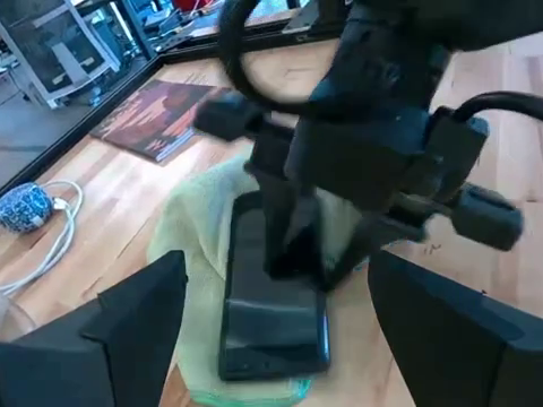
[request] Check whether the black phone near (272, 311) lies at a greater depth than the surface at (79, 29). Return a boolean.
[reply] false
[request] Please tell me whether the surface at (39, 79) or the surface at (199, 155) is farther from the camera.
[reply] The surface at (39, 79) sits farther back.
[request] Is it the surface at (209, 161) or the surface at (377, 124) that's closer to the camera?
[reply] The nearer one is the surface at (377, 124).
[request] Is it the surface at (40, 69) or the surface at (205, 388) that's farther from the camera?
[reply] It would be the surface at (40, 69).
